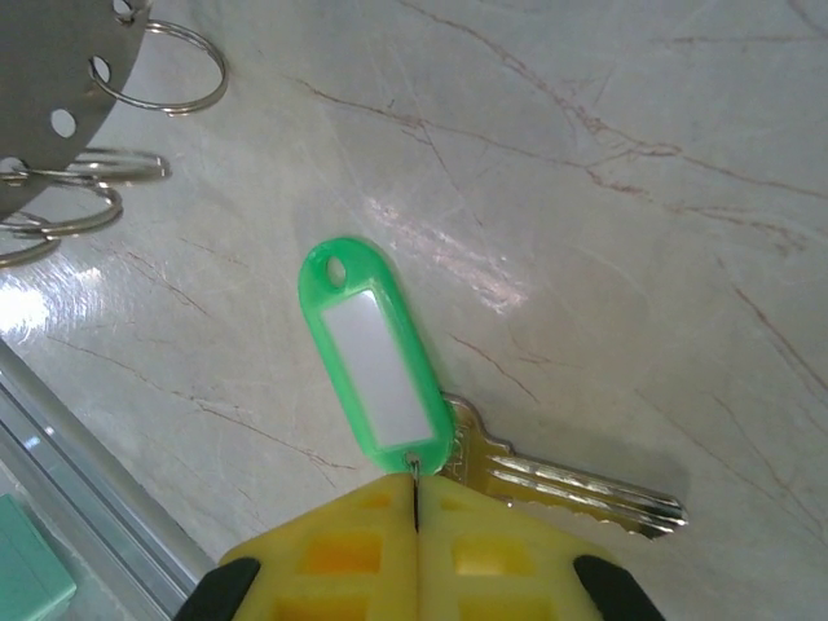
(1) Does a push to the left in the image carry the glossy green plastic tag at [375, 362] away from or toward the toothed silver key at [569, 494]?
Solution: away from
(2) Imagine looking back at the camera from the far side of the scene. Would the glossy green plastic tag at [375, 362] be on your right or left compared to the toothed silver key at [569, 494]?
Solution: right
